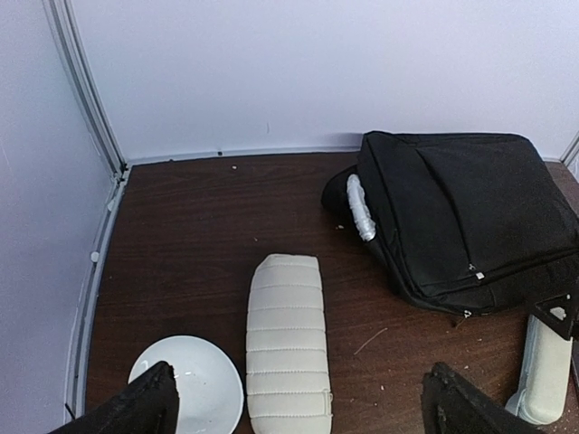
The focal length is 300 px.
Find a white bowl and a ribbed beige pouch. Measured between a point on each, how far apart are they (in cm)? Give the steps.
White bowl: at (190, 389), depth ≈ 27.1 cm
Ribbed beige pouch: at (285, 348), depth ≈ 29.6 cm
Gap in the image plane ≈ 10.7 cm
Depth gap = 29.6 - 27.1 = 2.5 cm
Total distance = √(gap in the image plane² + depth gap²) = √(10.7² + 2.5²) = 11.0 cm
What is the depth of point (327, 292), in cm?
38.9
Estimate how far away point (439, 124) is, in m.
0.562
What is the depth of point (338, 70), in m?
0.460
